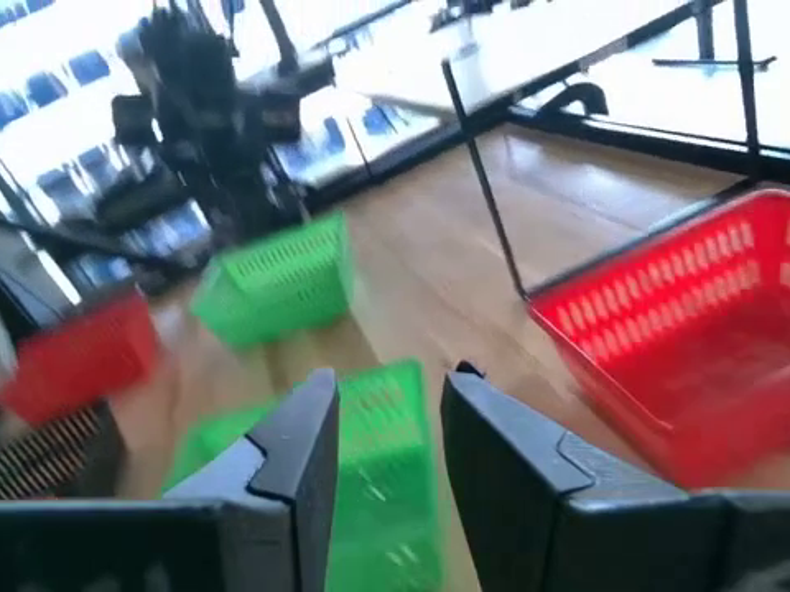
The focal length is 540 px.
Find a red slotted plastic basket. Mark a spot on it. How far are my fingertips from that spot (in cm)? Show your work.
Where the fingertips would meet: at (394, 386), depth: about 10.9 cm
Red slotted plastic basket: at (703, 329), depth: about 30.2 cm
Forward = object depth - fingertip depth = 30.2 - 10.9 = 19.3 cm
Right of the fingertips: about 19.5 cm
Down from the fingertips: about 0.1 cm
Straight-line distance = sqrt(forward^2 + right^2 + down^2) = sqrt(19.3^2 + 19.5^2 + 0.1^2) = 27.4 cm
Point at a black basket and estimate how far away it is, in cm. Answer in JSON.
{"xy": [60, 462], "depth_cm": 44.4}
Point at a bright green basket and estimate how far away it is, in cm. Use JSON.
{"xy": [385, 551], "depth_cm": 22.7}
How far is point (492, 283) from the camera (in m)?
0.435
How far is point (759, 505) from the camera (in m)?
0.036
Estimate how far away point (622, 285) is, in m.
0.297
